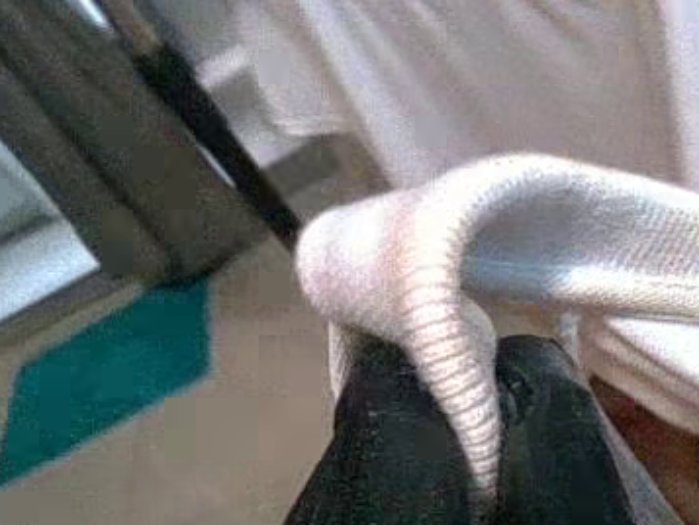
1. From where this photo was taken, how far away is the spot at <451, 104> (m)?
0.574
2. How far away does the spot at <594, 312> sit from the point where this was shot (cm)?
9.2
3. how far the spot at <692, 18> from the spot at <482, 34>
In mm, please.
134
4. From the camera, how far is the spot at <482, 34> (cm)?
50.3
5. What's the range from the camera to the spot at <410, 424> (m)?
0.067
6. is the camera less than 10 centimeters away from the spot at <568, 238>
yes
